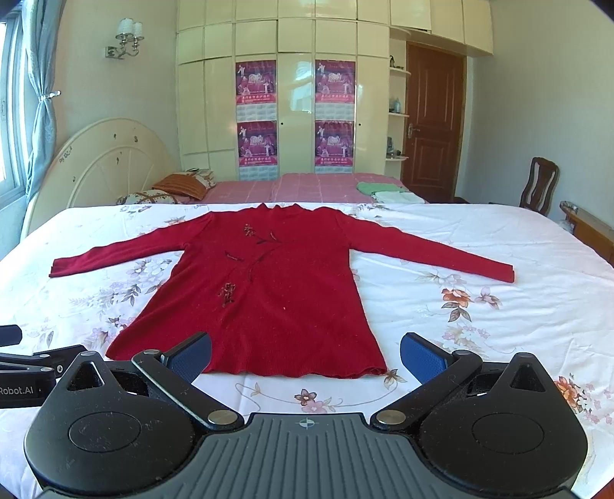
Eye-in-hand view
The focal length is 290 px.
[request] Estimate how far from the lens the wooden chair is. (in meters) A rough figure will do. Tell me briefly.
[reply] It's roughly 1.6 m from the lens.
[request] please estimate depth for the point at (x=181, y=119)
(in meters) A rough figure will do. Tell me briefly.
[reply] Maybe 2.2 m.
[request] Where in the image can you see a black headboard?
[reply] I can't answer that: there isn't a black headboard in the photo.
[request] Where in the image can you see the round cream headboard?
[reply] (x=100, y=165)
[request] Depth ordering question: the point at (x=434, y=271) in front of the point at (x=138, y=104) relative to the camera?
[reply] yes
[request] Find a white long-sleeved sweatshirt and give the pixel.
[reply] I can't spot any white long-sleeved sweatshirt.
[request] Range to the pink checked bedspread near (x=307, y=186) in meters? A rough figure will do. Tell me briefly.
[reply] Around 1.8 m.
